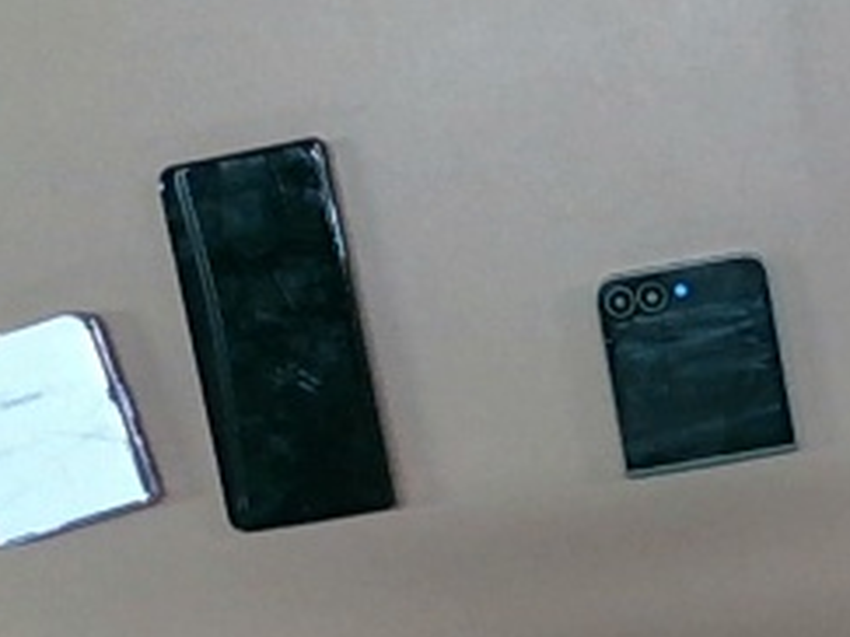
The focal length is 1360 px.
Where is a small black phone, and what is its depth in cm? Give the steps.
Pixel: (694, 372)
Opposite edges: (679, 268), (712, 465)
Span in the image = √((712 - 679)² + (465 - 268)²) = 200 px
Physical span ≈ 8.3 cm
Depth = focal length · physical span / span in the image = 1360 · 8.3 / 200 = 56.4 cm
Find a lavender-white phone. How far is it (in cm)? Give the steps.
Pixel: (40, 425)
Opposite edges: (8, 333), (75, 521)
Span in the image = √((75 - 8)² + (521 - 333)²) = 200 px
Physical span ≈ 8.3 cm
Depth = focal length · physical span / span in the image = 1360 · 8.3 / 200 = 56.4 cm
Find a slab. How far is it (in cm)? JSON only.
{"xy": [278, 337], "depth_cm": 56.3}
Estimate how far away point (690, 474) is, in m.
0.569
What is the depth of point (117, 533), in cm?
58.4
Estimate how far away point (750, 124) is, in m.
0.551
